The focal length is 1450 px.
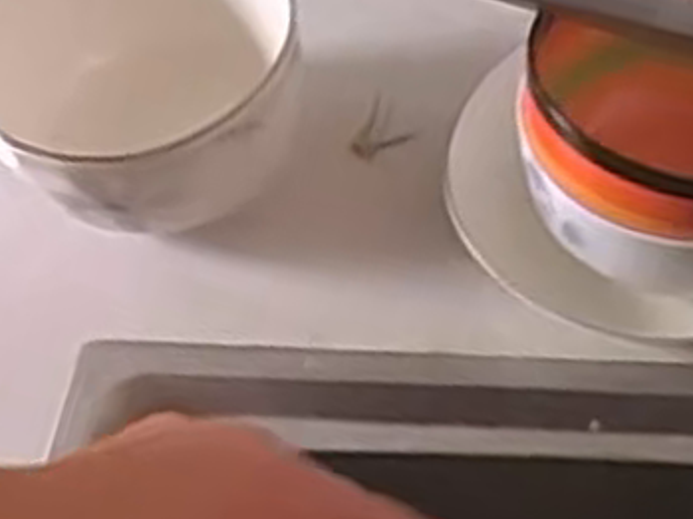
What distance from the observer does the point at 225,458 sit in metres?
0.40

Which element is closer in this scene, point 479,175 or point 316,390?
point 316,390

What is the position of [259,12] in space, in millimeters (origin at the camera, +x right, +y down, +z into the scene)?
(-35, -100, 608)

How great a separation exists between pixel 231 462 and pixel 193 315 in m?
0.18

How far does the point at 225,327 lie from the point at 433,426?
0.09 metres

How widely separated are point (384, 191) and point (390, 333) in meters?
0.08

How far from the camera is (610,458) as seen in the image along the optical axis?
532mm

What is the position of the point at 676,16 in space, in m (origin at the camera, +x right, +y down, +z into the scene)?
(0.115, -0.085, 0.502)

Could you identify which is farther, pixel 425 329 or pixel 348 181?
pixel 348 181

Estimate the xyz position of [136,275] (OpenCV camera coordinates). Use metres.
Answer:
(-0.082, 0.007, 0.586)

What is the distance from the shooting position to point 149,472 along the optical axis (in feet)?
1.29

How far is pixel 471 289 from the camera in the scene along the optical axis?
0.57 meters

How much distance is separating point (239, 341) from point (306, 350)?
2.8cm

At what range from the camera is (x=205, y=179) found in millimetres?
559

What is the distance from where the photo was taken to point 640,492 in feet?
1.80

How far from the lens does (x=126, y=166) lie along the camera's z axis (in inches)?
21.45

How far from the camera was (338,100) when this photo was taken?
64.4cm

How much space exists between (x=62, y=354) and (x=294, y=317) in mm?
92

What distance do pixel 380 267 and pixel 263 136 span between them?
6.9 centimetres

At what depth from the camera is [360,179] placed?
2.020 feet
